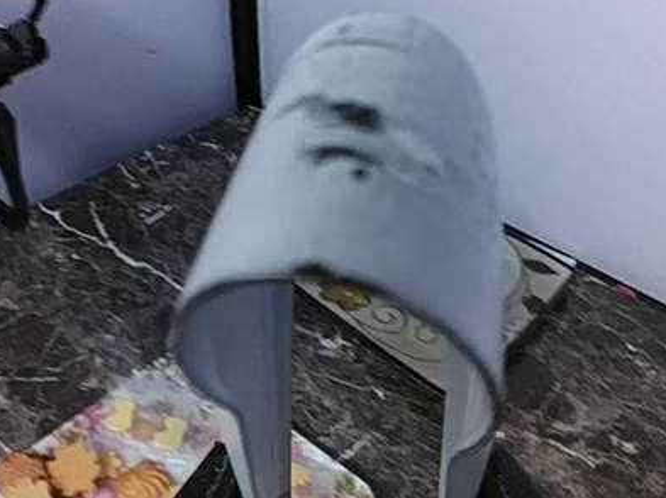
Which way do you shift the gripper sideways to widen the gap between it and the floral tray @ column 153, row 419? right
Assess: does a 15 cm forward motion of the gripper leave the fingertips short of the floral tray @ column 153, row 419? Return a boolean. true
